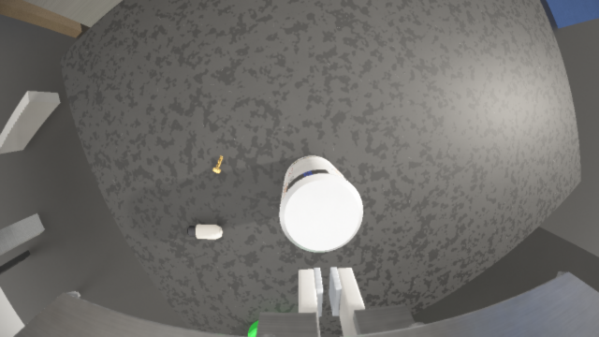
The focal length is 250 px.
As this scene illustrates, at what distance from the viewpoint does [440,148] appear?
1.005 feet

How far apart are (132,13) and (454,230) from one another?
1.913 ft

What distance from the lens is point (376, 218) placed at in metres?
0.320

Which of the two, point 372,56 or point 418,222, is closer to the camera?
point 372,56

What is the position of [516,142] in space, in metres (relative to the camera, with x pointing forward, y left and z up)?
(0.308, -0.360, 0.043)

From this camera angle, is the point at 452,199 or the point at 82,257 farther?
the point at 82,257

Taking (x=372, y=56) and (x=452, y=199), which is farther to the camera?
(x=452, y=199)

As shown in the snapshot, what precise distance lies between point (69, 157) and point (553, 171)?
2.123 metres

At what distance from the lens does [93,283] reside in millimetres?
1279

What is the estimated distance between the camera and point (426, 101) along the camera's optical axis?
0.296 metres

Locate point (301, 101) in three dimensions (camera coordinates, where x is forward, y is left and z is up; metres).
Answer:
(0.293, -0.003, 0.080)

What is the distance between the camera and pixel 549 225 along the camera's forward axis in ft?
4.279

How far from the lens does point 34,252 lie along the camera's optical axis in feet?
4.070

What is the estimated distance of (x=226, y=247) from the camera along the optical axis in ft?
1.057

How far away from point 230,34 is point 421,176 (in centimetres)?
30.9

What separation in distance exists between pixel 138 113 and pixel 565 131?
769 millimetres

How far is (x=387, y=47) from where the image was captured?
0.928ft
